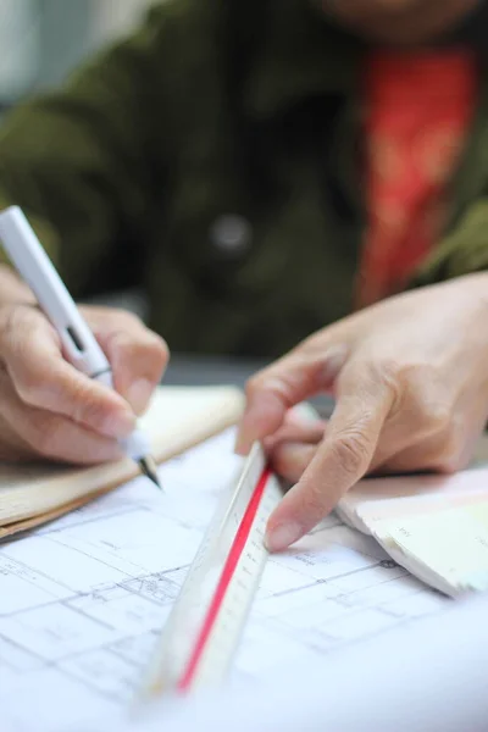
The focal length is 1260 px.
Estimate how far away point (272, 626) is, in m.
0.465
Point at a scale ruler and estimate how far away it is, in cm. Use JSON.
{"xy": [217, 588], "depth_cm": 47.4}
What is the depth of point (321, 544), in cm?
54.2
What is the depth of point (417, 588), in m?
0.497
